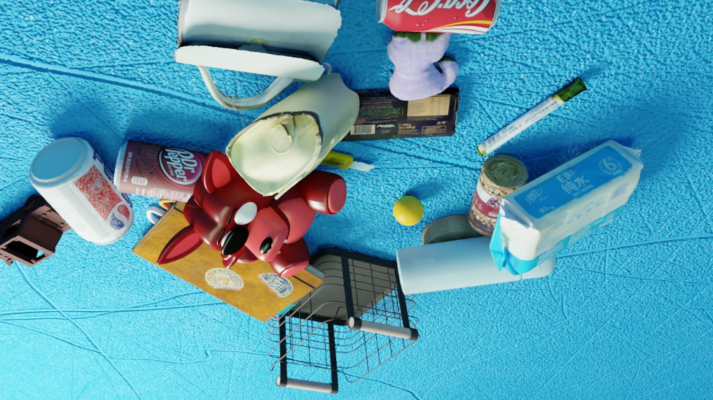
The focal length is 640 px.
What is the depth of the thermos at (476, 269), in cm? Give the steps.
Edge pixels: (399, 278), (556, 258)
Actual size across the line of sight ≈ 21.7 cm
Size in the image = sqrt((556 - 399)^2 + (278 - 258)^2) = 158 px
Distance from the camera = focal length * actual size / size in the image = 640 * 21.7 / 158 = 87.9 cm
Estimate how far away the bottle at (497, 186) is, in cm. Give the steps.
Edge pixels: (517, 158), (471, 226)
Actual size across the line of sight ≈ 10.6 cm
Size in the image = sqrt((517 - 471)^2 + (226 - 158)^2) = 82 px
Distance from the camera = focal length * actual size / size in the image = 640 * 10.6 / 82 = 82.7 cm
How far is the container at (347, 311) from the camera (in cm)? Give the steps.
Edge pixels: (333, 247), (334, 394)
Actual size across the line of sight ≈ 22.9 cm
Size in the image = sqrt((334 - 333)^2 + (394 - 247)^2) = 147 px
Distance from the camera = focal length * actual size / size in the image = 640 * 22.9 / 147 = 99.7 cm
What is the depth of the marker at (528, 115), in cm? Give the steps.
Edge pixels: (478, 151), (583, 81)
Actual size across the line of sight ≈ 14.8 cm
Size in the image = sqrt((583 - 478)^2 + (151 - 81)^2) = 126 px
Distance from the camera = focal length * actual size / size in the image = 640 * 14.8 / 126 = 75.2 cm
